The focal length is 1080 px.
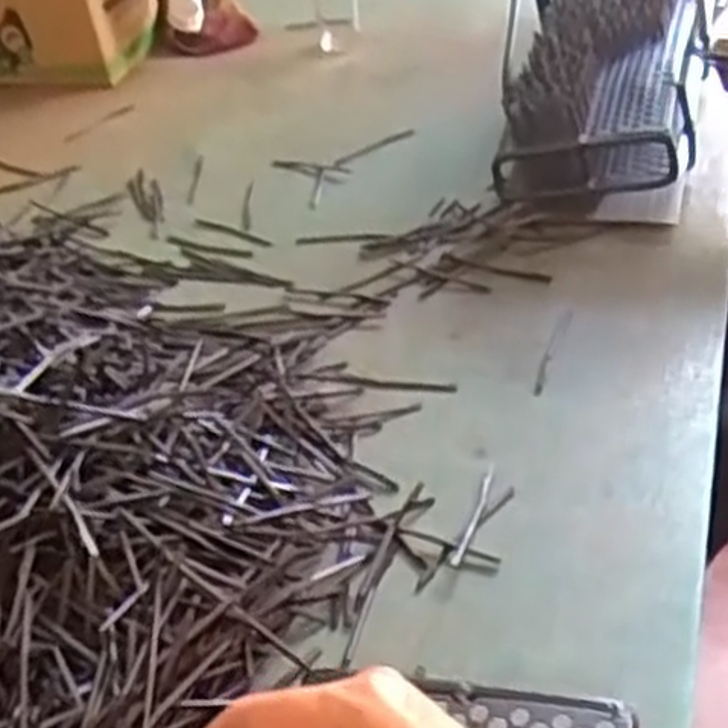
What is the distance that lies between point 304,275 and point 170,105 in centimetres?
43.7

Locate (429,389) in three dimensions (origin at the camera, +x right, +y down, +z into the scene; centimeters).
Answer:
(4.7, 1.9, 76.8)

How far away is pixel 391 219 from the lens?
0.987m

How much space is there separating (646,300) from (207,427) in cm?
36.7

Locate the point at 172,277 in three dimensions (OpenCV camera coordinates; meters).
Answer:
(-0.167, -0.075, 0.964)

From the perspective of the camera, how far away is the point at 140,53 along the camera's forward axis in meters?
1.431

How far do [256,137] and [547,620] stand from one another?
71.5 cm

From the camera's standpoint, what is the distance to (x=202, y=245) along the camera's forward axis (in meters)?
1.003

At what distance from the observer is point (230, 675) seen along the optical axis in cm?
56.6

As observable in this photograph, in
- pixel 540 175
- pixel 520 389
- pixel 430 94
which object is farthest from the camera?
pixel 430 94

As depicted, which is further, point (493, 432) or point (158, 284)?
point (158, 284)

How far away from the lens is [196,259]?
985 millimetres

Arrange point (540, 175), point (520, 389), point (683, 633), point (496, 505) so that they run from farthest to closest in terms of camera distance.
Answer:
point (540, 175) > point (520, 389) > point (496, 505) > point (683, 633)

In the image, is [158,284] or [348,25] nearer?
[158,284]

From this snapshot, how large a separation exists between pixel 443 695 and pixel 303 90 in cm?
94.7

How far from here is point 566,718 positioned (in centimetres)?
43.6

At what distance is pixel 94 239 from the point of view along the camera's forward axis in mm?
1031

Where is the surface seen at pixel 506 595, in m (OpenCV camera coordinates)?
(0.081, 0.130, 0.598)

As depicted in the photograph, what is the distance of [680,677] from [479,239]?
483mm

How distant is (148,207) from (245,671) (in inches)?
24.43

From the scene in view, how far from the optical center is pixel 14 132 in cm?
129.7

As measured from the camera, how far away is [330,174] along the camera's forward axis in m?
1.086

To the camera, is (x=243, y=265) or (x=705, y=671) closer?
(x=243, y=265)
